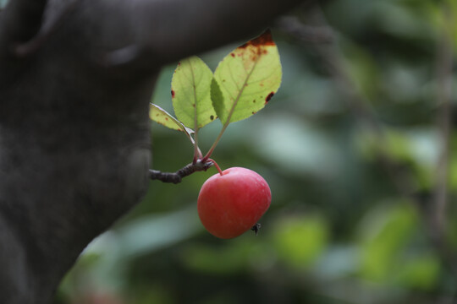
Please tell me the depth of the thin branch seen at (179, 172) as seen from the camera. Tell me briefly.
Roughly 28.3 cm.
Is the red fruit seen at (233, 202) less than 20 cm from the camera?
No.
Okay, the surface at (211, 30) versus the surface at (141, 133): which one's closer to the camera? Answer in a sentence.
The nearer one is the surface at (211, 30).
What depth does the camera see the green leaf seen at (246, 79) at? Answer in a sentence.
The green leaf seen at (246, 79) sits about 28.0 cm away.
